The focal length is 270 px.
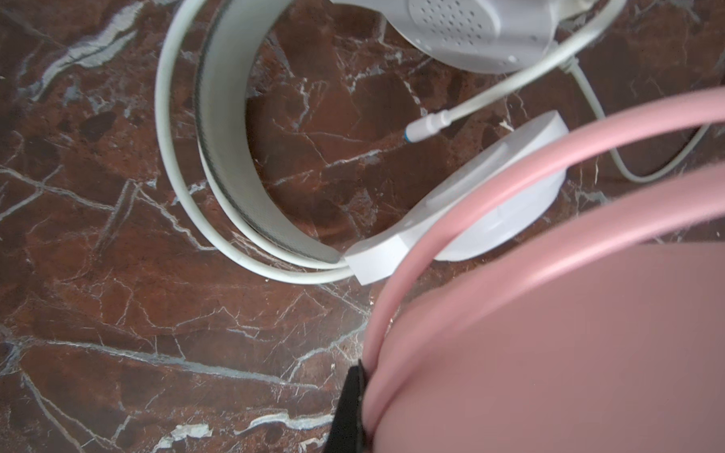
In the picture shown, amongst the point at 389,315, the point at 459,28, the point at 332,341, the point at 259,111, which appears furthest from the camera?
the point at 332,341

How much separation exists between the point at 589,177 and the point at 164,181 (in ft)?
1.056

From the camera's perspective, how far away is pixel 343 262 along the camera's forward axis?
16.9 cm

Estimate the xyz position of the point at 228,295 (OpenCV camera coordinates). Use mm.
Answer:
(-104, 50, 212)

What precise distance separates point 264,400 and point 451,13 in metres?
0.279

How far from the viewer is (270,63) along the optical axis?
19.4 centimetres

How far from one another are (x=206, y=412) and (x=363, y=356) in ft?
0.699

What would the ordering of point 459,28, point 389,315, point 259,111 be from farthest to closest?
point 259,111 > point 459,28 > point 389,315

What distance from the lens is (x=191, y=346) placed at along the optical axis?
8.48 inches

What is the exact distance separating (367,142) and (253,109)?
0.278 feet

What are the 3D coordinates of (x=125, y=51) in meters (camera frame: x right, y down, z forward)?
(-0.165, -0.114, 0.191)

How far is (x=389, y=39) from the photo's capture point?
0.193 meters

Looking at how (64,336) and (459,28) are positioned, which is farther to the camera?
(64,336)

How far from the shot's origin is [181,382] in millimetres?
219

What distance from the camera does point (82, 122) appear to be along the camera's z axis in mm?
196

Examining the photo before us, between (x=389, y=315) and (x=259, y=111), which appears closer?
(x=389, y=315)

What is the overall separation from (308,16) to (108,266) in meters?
0.227

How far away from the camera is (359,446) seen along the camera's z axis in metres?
0.064

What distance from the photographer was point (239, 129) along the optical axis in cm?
18.6

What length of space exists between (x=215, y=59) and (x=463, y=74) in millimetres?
163

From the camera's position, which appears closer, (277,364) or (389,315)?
(389,315)

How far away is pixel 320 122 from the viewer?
7.82 inches

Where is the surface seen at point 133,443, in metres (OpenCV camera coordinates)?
(-0.187, 0.166, 0.224)
